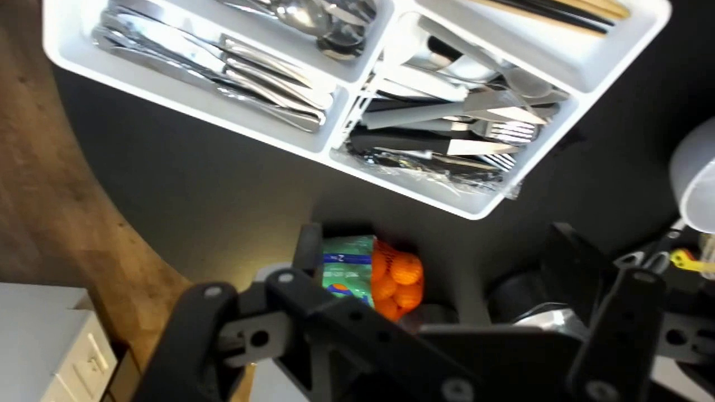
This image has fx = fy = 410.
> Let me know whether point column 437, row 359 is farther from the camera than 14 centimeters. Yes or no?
no
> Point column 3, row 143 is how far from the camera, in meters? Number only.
1.392
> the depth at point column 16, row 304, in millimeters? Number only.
1824
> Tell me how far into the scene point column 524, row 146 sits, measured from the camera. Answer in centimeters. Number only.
46.6
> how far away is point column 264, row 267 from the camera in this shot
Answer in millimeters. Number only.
650
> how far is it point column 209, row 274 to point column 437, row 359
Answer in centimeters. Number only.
64.5
